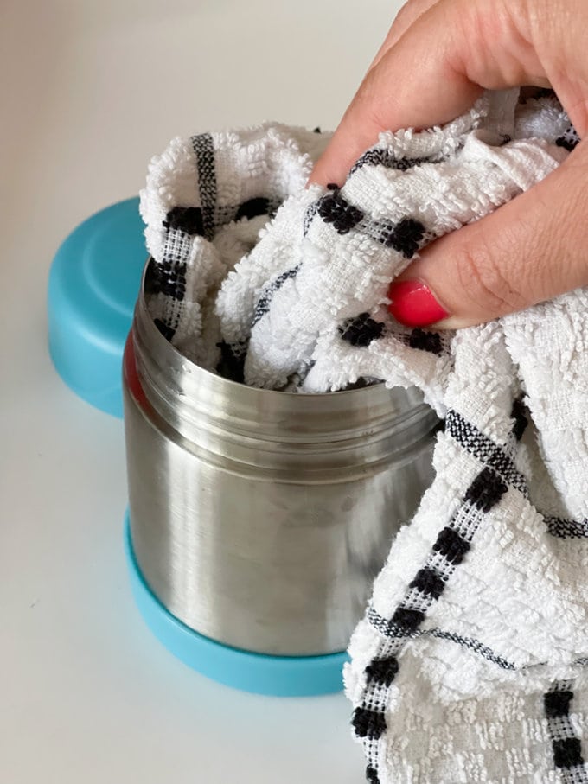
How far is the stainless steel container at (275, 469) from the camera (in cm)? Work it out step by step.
Endpoints: (128, 337), (431, 482)
True size ~ 10.3 cm
Size in the image = sqrt((431 - 128)**2 + (482 - 337)**2) = 336 px
Focal length ~ 970 px
Depth = focal length * true size / size in the image = 970 * 10.3 / 336 = 29.7 cm
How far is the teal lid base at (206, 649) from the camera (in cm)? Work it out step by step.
Endpoints: (124, 550), (342, 690)
True size ~ 9.3 cm
Size in the image = sqrt((342 - 124)**2 + (690 - 550)**2) = 259 px
Depth = focal length * true size / size in the image = 970 * 9.3 / 259 = 34.8 cm
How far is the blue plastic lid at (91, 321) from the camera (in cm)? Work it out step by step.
Endpoints: (132, 197), (98, 409)
True size ~ 10.0 cm
Size in the image = sqrt((132 - 98)**2 + (409 - 197)**2) = 215 px
Depth = focal length * true size / size in the image = 970 * 10.0 / 215 = 45.1 cm
